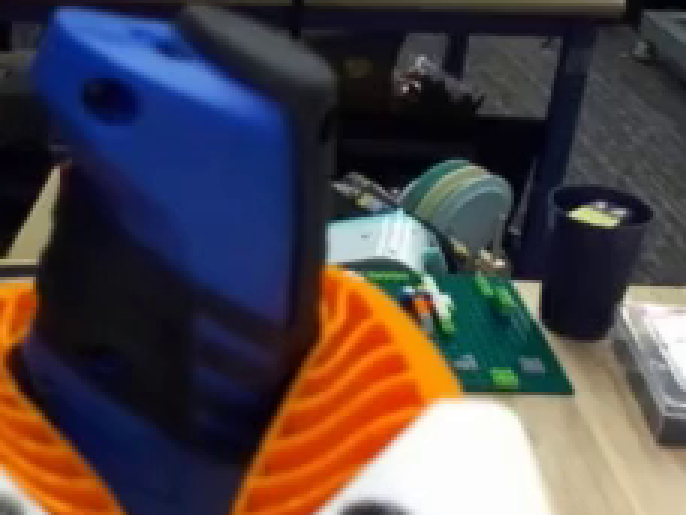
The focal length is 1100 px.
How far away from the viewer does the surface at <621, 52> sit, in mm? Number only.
3836

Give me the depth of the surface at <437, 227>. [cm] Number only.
104.3

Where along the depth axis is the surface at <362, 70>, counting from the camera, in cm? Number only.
238.9

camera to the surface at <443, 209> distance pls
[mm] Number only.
1063

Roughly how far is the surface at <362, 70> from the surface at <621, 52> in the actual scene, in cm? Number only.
170.7

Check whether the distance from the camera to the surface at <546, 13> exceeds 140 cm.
yes

